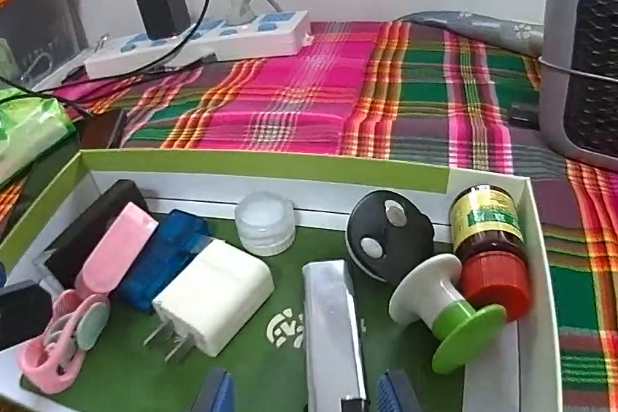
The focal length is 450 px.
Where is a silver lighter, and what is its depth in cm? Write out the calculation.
Position in the image: (334, 341)
Edge pixels: (304, 349), (362, 348)
Apparent span = √((362 - 304)² + (349 - 348)²) = 58 px
Physical span ≈ 2.1 cm
Depth = focal length · physical span / apparent span = 450 · 2.1 / 58 = 16.3 cm
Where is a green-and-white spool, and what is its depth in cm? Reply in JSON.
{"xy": [443, 311], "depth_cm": 15.2}
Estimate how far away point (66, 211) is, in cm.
22.7
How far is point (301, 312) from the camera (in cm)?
18.6
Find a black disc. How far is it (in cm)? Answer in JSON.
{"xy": [389, 235], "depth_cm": 18.7}
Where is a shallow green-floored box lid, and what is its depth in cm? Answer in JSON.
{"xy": [538, 290], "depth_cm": 15.0}
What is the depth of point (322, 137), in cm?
27.9
